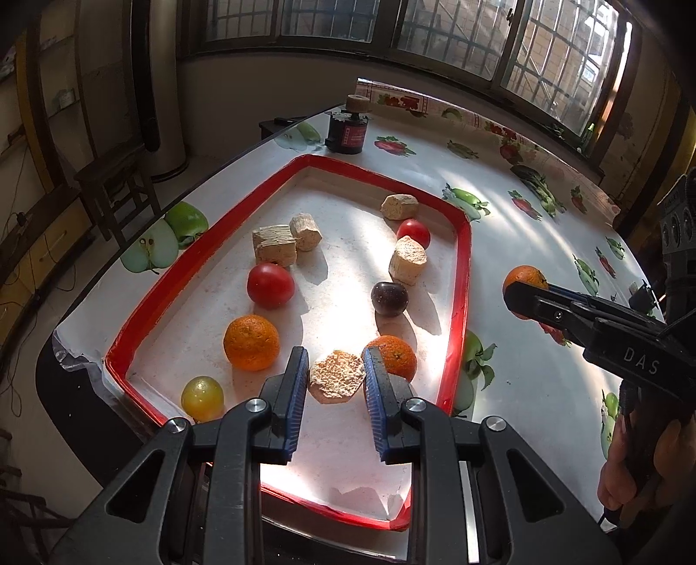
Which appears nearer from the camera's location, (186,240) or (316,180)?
(186,240)

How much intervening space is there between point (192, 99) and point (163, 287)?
2008 mm

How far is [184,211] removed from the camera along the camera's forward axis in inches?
8.86

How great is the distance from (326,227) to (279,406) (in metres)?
0.203

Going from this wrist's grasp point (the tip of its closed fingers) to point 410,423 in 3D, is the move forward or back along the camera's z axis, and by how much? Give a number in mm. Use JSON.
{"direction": "back", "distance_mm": 56}

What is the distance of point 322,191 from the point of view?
0.296 meters

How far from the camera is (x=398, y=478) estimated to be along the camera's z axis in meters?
0.131

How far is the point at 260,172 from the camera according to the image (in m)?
0.295

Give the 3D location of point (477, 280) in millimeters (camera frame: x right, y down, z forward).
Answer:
(148, -5, 249)

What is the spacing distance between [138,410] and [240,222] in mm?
177

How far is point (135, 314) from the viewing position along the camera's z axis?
14.3cm

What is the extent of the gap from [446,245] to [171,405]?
29.0 cm

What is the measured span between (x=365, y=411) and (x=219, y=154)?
6.912 feet

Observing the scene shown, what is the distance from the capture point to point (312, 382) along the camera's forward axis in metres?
0.108

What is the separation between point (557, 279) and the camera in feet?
0.912

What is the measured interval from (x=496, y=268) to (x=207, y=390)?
301 millimetres

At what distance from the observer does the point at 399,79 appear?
1024mm

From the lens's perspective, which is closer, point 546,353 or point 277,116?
point 546,353

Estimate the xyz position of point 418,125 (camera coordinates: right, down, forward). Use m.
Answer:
(0.200, -0.378, 0.532)

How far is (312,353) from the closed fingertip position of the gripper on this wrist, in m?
0.051

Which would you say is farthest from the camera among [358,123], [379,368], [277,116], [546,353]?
[277,116]

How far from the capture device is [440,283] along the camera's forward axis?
9.30 inches

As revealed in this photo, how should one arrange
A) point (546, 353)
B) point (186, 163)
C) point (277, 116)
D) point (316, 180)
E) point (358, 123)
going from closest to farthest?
point (546, 353)
point (316, 180)
point (358, 123)
point (277, 116)
point (186, 163)

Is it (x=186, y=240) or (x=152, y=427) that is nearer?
(x=152, y=427)

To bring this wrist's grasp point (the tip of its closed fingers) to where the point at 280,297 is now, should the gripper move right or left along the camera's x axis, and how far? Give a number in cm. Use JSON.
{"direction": "left", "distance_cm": 3.7}

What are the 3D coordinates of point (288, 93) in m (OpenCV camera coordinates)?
(-0.266, -1.116, 1.254)

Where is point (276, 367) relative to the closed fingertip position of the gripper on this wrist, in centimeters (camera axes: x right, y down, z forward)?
(-3.8, 1.9, 3.7)
